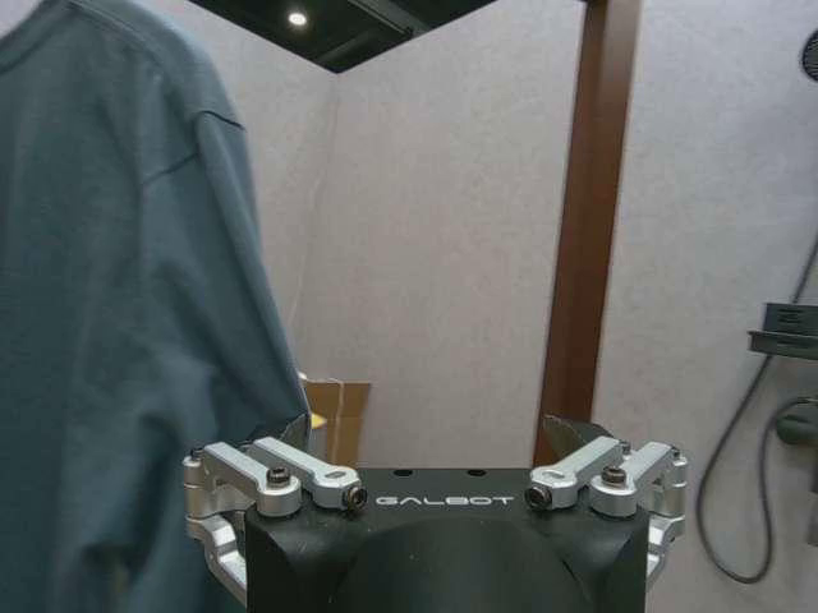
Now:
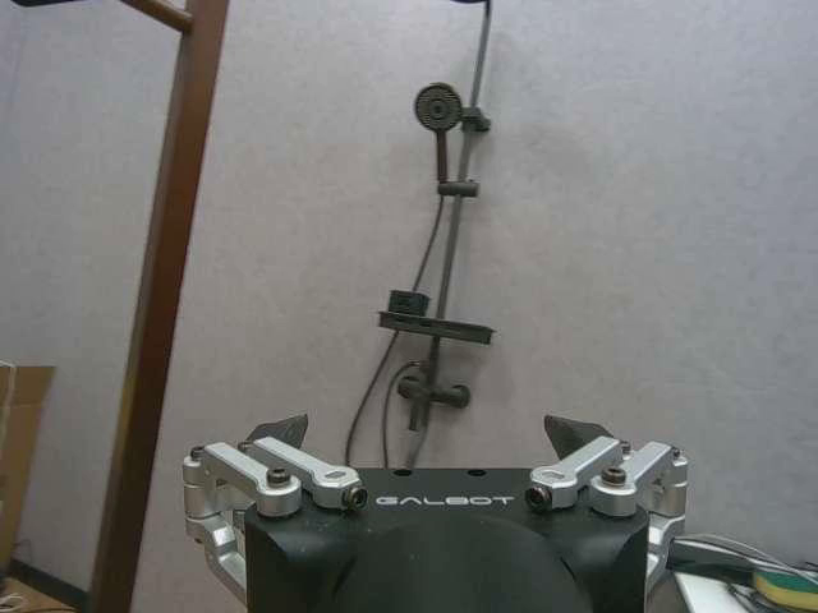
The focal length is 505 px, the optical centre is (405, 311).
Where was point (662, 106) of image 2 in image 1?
out of view
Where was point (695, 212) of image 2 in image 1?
out of view
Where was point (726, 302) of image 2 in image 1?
out of view
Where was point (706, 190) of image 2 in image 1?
out of view
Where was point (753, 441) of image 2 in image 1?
out of view
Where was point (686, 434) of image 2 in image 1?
out of view
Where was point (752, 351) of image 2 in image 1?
out of view
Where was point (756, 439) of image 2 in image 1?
out of view
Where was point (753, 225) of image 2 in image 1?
out of view
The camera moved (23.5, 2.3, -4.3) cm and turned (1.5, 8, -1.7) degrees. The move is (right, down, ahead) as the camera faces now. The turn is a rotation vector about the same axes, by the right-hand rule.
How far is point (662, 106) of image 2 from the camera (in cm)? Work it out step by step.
Match in image 1: out of view, so can't triangulate
Depth: about 122.2 cm
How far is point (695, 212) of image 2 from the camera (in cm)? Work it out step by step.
Match in image 1: out of view, so can't triangulate
Depth: about 118.1 cm
